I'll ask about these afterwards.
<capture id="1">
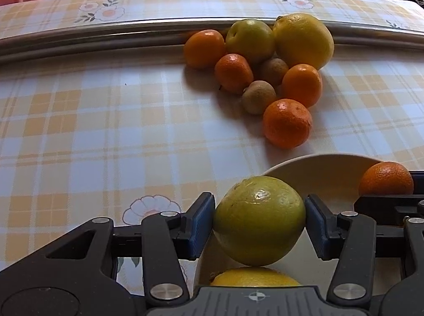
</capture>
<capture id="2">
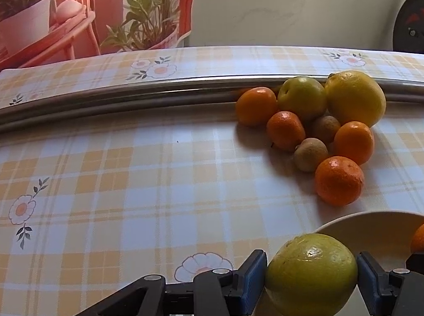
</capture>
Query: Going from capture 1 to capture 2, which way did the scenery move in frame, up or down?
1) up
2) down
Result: 2)
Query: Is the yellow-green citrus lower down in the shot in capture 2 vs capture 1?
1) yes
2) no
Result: 1)
